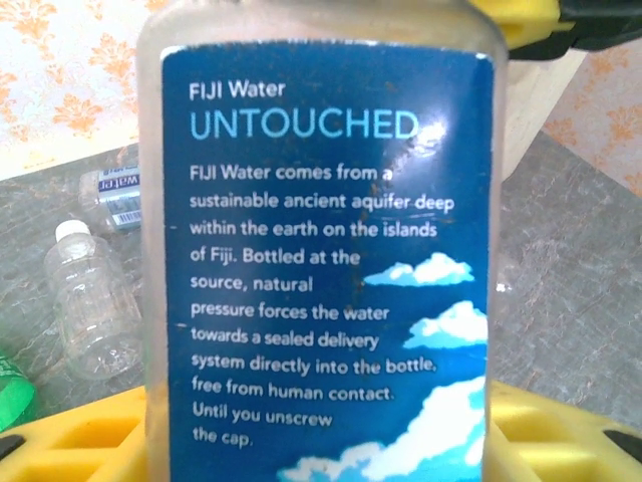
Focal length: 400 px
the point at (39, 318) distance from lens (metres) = 0.37
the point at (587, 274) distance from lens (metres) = 0.41
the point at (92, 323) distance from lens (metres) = 0.30
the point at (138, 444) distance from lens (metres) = 0.06
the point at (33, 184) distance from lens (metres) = 0.49
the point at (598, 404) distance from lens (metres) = 0.33
